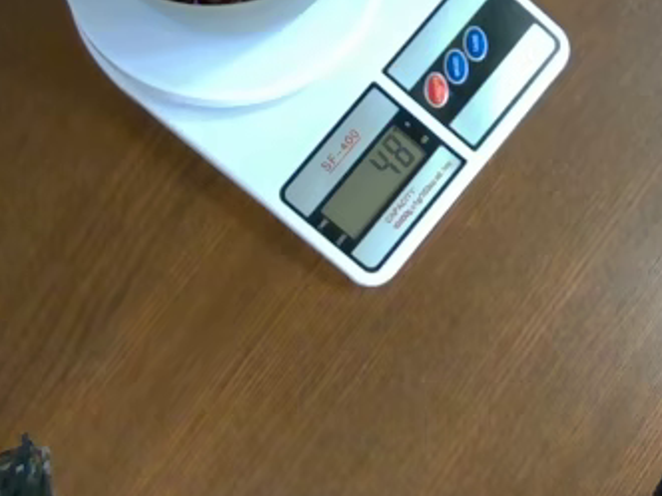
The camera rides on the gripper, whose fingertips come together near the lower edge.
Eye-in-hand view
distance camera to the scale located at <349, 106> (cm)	29.0
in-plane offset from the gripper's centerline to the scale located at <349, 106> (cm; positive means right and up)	[-0.5, 0.8]
